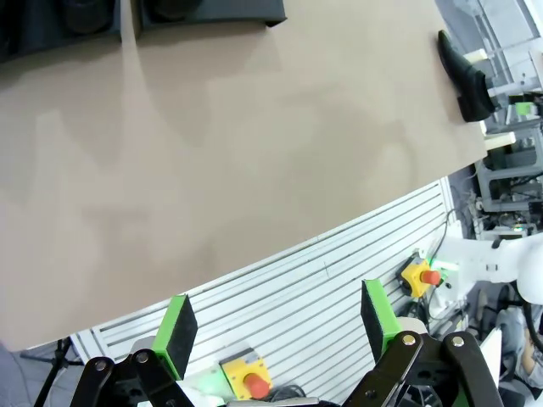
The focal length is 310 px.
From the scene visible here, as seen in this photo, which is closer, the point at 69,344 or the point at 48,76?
the point at 48,76

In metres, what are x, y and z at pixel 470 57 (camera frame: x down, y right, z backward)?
(-0.613, 0.799, -0.956)

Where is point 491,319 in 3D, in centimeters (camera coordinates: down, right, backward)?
(100.3, 198.8, -217.2)

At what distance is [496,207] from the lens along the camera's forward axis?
2125mm

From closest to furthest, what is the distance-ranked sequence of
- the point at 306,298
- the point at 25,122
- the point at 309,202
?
1. the point at 25,122
2. the point at 309,202
3. the point at 306,298

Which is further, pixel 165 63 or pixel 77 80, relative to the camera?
pixel 165 63

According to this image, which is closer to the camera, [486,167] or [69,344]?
[69,344]

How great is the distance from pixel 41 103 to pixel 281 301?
55.1cm

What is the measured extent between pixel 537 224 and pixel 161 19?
2888 millimetres

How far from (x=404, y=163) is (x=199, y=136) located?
0.409 metres

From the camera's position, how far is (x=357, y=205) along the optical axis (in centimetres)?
52.6

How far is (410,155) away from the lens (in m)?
0.595

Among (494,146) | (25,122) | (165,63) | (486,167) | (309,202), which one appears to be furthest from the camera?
(486,167)

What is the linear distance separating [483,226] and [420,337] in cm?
288.5

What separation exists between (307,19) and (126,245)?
1.605 feet

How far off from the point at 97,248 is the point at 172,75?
256mm

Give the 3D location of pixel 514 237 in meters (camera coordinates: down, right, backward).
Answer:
(0.244, 2.038, -2.024)

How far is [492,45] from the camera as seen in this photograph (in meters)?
2.743

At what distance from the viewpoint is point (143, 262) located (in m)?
0.373

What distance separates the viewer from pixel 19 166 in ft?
0.981

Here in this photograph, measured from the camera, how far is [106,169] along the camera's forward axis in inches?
13.93

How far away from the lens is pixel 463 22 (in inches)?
100.09

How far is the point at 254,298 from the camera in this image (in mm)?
586
